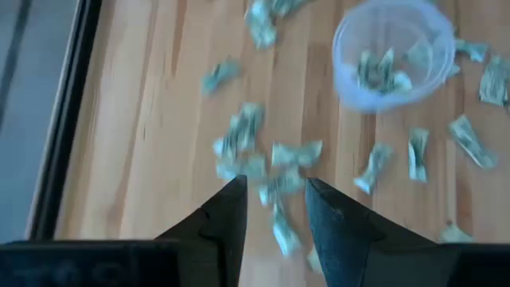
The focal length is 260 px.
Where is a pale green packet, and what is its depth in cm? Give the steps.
Pixel: (418, 138)
Edges: (416, 180), (418, 128)
Size in pixels = sqrt((418 - 416)^2 + (180 - 128)^2) = 52 px
Physical size: about 6.0 cm
Distance = focal length * physical size / size in pixels = 260 * 6.0 / 52 = 30.0 cm
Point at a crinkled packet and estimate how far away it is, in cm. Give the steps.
Pixel: (482, 155)
Edges: (455, 121), (490, 168)
Size in pixels = sqrt((490 - 455)^2 + (168 - 121)^2) = 59 px
Physical size: about 6.4 cm
Distance = focal length * physical size / size in pixels = 260 * 6.4 / 59 = 28.2 cm
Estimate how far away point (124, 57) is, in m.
0.376
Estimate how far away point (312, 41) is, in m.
0.340
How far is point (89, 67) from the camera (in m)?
0.382
